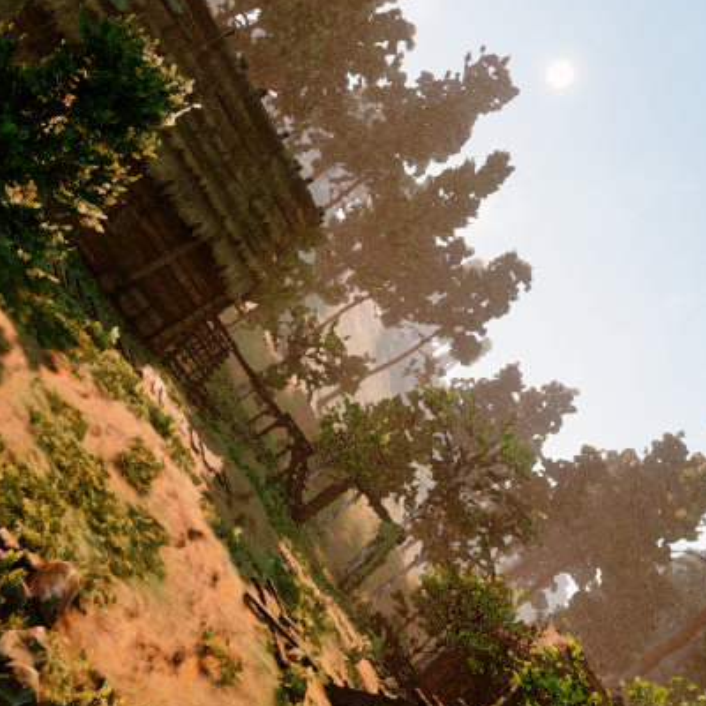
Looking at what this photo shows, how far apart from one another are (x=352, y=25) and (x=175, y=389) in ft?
138

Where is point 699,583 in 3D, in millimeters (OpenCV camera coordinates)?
(48571, 31614, 79572)

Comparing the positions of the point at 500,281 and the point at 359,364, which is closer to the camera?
the point at 359,364

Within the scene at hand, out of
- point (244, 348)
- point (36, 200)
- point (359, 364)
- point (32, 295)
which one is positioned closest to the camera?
point (32, 295)

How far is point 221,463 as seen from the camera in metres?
16.5

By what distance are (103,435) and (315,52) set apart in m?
42.4

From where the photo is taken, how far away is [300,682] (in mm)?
9052

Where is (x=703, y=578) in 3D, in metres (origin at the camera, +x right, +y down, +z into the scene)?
(49.25, 31.01, 79.77)

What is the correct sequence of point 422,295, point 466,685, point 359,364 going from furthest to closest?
point 422,295
point 359,364
point 466,685

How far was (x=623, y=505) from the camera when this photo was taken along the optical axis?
63856mm

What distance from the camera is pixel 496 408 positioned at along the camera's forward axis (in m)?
68.9

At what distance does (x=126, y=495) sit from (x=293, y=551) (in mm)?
10078

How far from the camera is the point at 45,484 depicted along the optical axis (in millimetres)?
6835

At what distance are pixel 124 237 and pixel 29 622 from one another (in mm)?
13283

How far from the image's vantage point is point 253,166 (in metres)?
19.2

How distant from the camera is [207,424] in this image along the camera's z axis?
17.9 meters

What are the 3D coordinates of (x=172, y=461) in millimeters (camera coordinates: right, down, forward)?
(-3414, 1989, 11363)

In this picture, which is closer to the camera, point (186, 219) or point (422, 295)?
point (186, 219)

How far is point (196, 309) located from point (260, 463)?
24.9 ft

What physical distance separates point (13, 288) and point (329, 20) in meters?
43.3

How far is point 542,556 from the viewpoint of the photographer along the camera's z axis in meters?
73.0

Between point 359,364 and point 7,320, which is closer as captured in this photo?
point 7,320

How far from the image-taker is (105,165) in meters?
5.54
